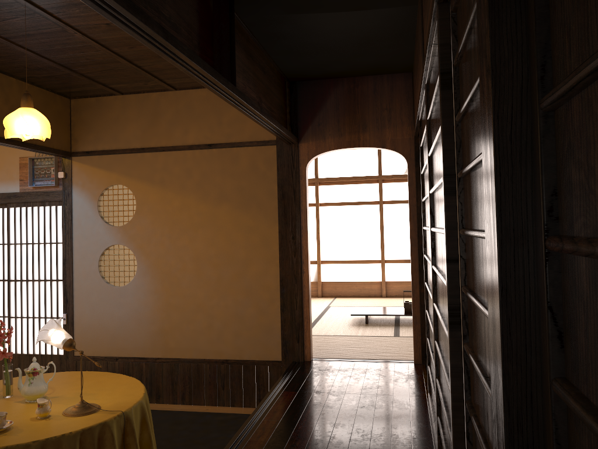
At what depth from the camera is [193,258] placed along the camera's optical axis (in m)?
4.98

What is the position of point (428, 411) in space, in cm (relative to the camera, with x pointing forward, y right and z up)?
(339, 85, -133)

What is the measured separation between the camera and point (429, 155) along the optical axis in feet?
8.63

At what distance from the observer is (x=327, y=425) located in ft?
10.5

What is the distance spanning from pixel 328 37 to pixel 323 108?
1.10 meters

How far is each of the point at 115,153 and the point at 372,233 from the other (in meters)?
8.67

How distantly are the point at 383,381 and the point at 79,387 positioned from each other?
2.22 m

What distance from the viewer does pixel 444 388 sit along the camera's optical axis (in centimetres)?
232

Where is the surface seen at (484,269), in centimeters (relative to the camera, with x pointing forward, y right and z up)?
(136, 49, -16)

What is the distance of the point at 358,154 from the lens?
13.2 meters

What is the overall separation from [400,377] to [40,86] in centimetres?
414

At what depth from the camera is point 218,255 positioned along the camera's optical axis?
4.93 meters

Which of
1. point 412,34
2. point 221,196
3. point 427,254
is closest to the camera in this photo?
point 427,254

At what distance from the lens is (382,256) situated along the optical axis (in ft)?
28.7

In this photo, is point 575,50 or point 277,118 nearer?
point 575,50

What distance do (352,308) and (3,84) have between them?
5.30 m

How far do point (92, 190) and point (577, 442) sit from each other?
518 centimetres

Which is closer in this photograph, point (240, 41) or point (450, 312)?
point (450, 312)

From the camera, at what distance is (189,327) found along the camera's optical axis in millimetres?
4972

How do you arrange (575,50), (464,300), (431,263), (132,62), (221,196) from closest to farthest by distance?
1. (575,50)
2. (464,300)
3. (431,263)
4. (132,62)
5. (221,196)

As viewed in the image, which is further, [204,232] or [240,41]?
[204,232]

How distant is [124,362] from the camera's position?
16.7 feet

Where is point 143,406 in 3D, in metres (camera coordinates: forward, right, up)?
(3.02, -0.91, -1.15)
